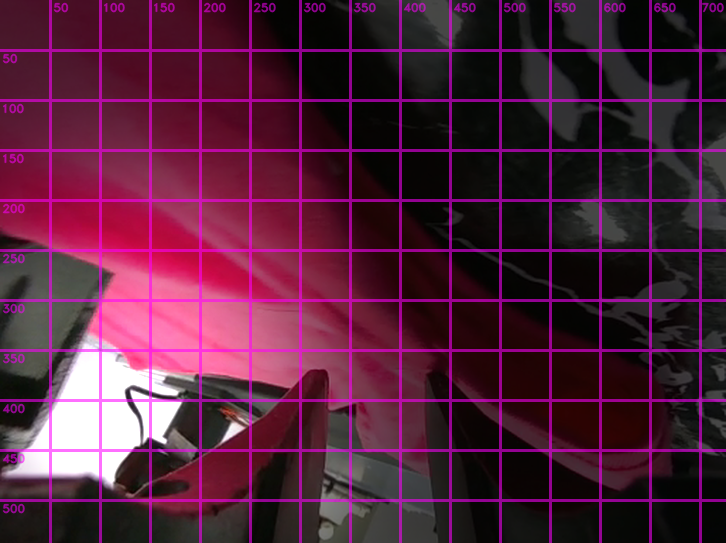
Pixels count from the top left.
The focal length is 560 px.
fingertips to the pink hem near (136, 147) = 8.0 cm.
